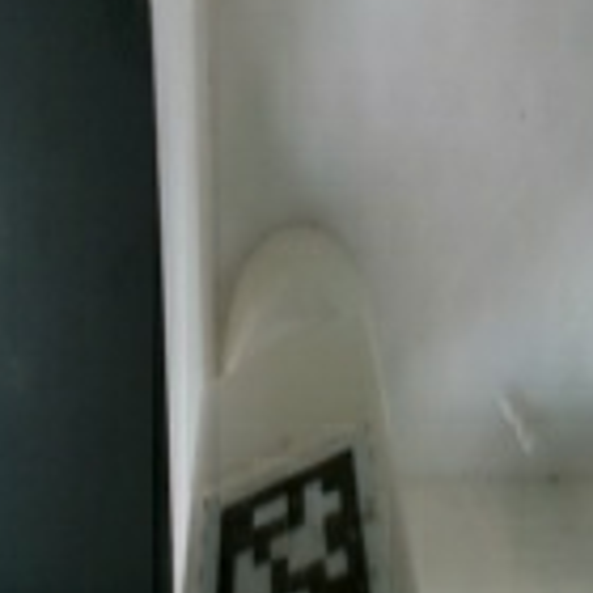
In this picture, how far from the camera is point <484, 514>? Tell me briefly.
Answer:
15.9 cm or so.
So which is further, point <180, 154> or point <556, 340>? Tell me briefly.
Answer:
The more distant is point <556, 340>.
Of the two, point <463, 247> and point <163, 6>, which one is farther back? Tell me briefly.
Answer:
Point <463, 247>.
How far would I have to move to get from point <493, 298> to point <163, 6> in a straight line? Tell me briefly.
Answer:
Around 7.8 cm.
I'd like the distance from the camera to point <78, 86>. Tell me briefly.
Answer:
Roughly 13.6 cm.
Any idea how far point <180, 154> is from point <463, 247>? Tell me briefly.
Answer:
Approximately 6.2 cm.
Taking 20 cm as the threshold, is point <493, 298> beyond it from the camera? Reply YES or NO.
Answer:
NO.
